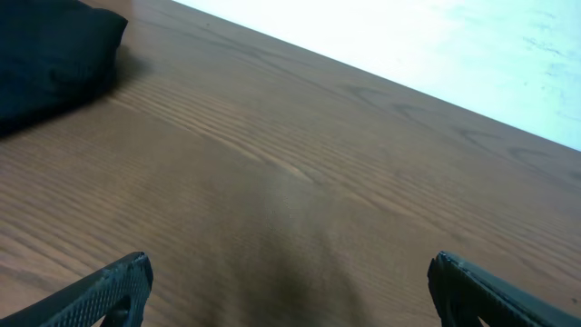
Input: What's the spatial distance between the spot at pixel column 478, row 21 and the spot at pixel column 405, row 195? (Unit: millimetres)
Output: 351
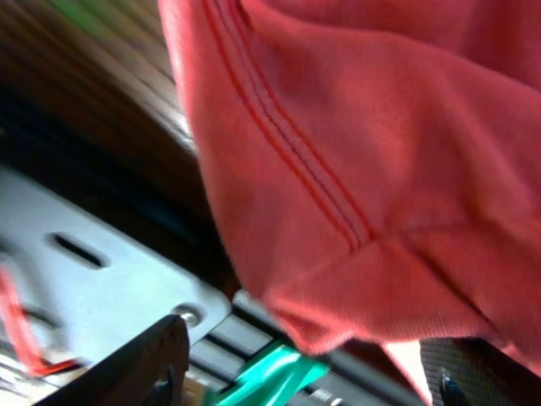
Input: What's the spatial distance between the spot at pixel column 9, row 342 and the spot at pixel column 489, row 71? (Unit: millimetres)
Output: 144
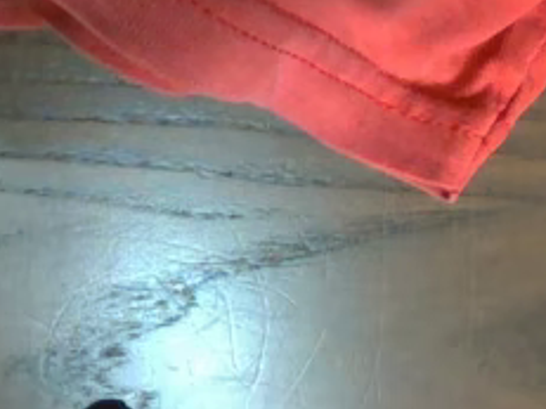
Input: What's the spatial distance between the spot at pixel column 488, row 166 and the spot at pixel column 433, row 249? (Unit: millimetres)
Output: 23
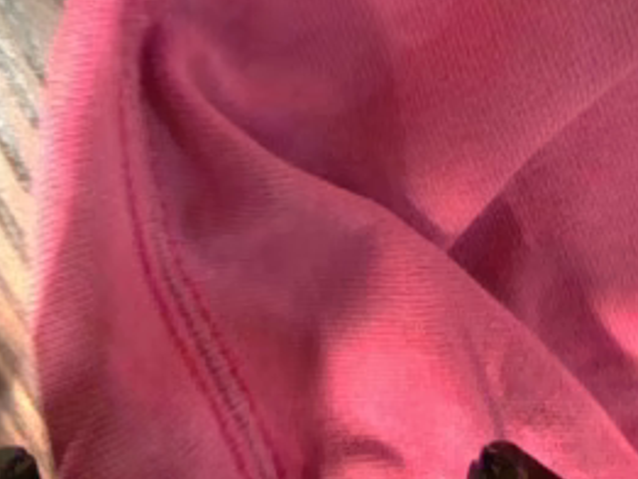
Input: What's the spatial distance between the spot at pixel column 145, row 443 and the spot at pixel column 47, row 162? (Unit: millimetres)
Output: 37
